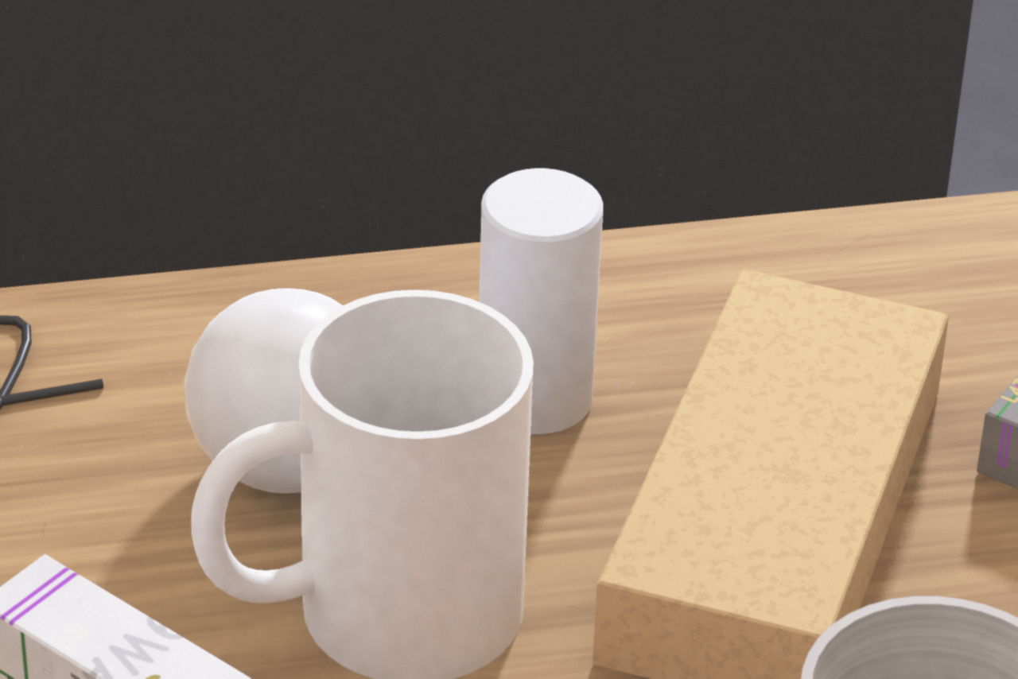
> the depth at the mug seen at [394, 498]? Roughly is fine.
Around 98 cm
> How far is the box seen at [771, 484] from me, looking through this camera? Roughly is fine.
Around 105 cm
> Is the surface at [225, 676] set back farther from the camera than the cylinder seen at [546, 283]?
No
